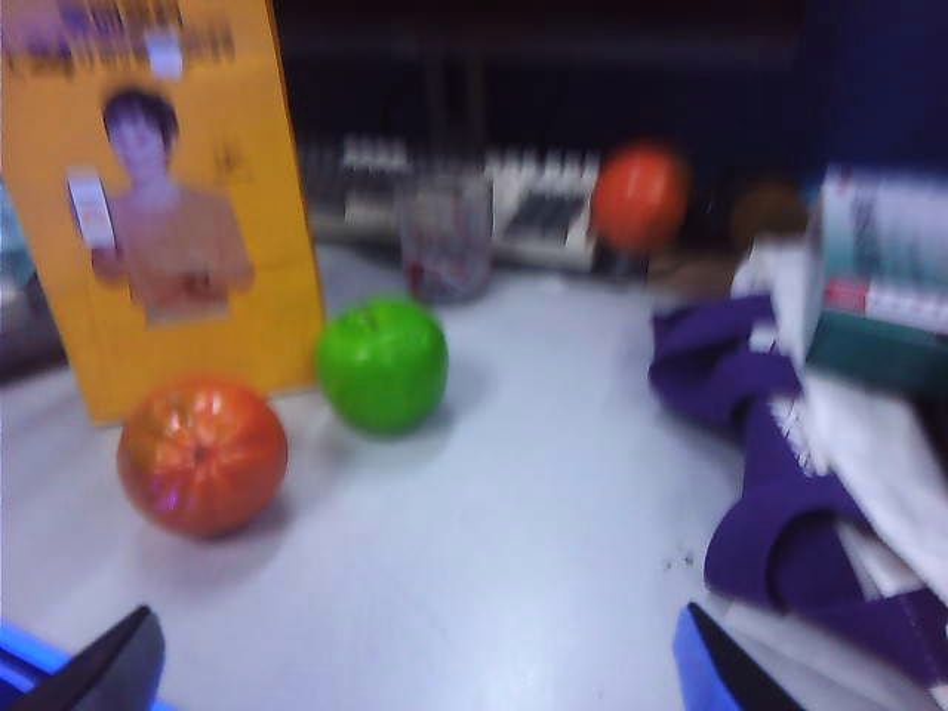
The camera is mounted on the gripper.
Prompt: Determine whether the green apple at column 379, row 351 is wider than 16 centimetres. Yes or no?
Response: No

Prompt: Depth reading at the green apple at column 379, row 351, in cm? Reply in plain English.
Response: Roughly 37.2 centimetres from the viewpoint.

